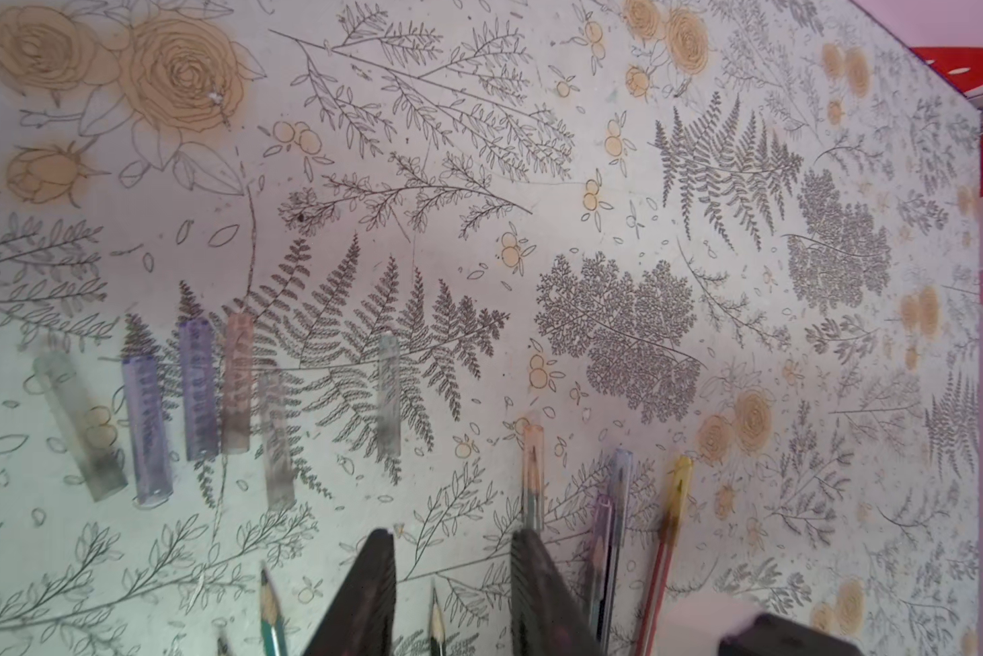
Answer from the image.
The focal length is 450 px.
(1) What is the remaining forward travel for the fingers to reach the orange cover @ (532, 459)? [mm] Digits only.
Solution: 101
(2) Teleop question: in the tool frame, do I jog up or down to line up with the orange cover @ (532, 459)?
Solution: down
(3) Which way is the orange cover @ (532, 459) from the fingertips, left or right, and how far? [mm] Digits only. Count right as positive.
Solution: 37
